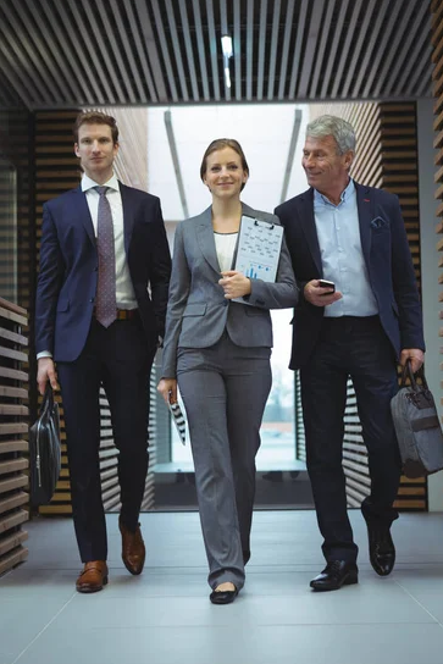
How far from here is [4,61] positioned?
22.4 feet

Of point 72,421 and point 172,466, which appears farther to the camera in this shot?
point 172,466

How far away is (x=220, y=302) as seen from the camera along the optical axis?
3.81 metres

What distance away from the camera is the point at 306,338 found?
3.98 metres

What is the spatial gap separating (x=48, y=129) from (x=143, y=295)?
13.5 ft

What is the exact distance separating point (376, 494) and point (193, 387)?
947mm

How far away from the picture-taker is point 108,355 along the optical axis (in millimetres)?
4071

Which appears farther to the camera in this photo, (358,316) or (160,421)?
(160,421)

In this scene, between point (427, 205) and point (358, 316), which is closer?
point (358, 316)

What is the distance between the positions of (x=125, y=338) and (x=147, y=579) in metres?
1.06

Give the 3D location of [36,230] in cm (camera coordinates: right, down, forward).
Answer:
(-148, -81, 771)

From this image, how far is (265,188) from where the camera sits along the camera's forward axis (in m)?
15.5

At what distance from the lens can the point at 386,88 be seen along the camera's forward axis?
757 centimetres

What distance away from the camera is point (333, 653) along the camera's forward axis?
280 cm

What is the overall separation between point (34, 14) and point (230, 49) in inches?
56.5

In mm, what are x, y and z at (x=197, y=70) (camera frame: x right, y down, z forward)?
(-185, -1984, 7305)

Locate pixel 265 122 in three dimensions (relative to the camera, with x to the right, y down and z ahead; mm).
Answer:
(562, -2679, 12337)

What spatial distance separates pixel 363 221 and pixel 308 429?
0.90 m

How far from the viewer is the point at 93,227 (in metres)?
4.08

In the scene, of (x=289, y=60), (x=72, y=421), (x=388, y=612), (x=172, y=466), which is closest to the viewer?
(x=388, y=612)

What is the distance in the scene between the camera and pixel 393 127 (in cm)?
781

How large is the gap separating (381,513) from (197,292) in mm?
1234

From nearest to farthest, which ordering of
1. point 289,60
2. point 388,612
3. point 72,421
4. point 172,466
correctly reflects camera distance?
point 388,612, point 72,421, point 289,60, point 172,466
